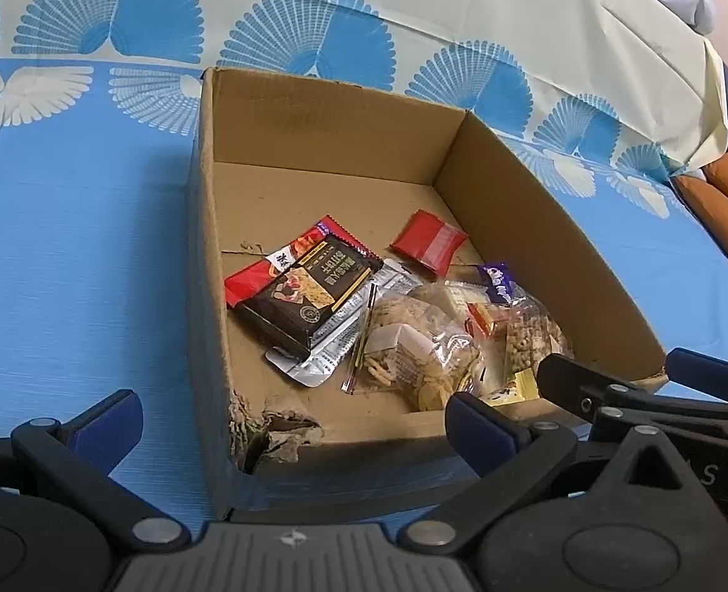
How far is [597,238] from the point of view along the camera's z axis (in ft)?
2.134

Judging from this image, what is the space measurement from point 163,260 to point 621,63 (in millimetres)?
963

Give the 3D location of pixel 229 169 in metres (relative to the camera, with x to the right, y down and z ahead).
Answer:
(-0.129, -0.124, 0.428)

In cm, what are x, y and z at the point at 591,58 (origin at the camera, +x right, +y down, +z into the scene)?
(47.2, -46.2, 76.4)

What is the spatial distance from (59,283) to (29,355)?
72mm

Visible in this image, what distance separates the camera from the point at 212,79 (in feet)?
1.179

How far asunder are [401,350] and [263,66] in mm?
498

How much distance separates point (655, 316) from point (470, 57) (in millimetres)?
498

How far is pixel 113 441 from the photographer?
104 millimetres

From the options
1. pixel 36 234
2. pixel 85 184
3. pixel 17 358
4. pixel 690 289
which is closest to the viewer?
pixel 17 358

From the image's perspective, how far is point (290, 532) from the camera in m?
0.062

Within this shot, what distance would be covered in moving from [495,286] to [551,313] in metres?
0.054

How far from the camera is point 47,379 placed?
248mm

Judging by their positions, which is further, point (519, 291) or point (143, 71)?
point (143, 71)

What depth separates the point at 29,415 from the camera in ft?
0.743

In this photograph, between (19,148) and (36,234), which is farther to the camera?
(19,148)

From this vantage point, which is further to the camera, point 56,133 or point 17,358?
point 56,133

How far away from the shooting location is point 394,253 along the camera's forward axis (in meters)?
0.417

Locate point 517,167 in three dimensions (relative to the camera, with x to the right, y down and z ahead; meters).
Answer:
(0.146, -0.117, 0.406)

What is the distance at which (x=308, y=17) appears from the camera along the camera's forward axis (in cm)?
57.7

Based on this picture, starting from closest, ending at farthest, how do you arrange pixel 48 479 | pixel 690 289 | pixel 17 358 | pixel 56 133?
pixel 48 479
pixel 17 358
pixel 56 133
pixel 690 289

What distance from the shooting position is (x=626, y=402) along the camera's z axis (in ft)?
0.449

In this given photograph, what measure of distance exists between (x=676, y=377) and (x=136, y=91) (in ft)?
2.119
